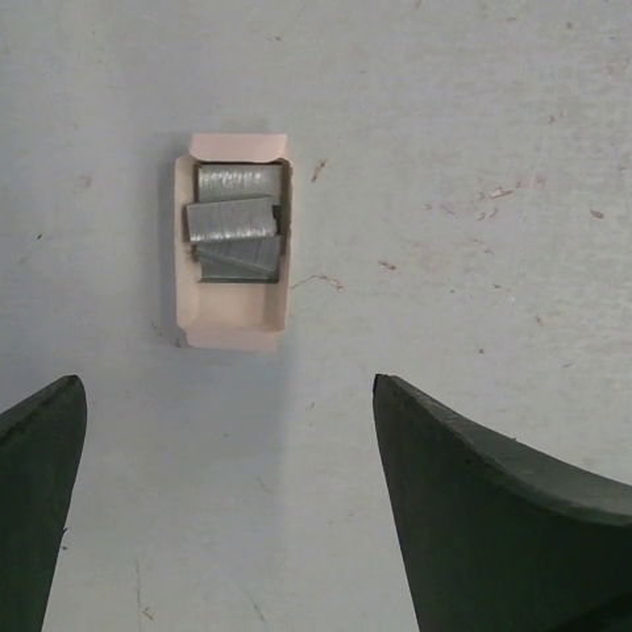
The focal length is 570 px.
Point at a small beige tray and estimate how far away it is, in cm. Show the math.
Location: (229, 312)
Endpoints: (232, 134), (232, 349)
Apparent span = 349 − 134 = 215 px
Actual span ≈ 6.9 cm
Distance from the camera = focal length × actual span / apparent span = 570 × 6.9 / 215 = 18.3 cm
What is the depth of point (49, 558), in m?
0.119
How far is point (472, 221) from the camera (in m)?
0.174
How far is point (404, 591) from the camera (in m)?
0.217
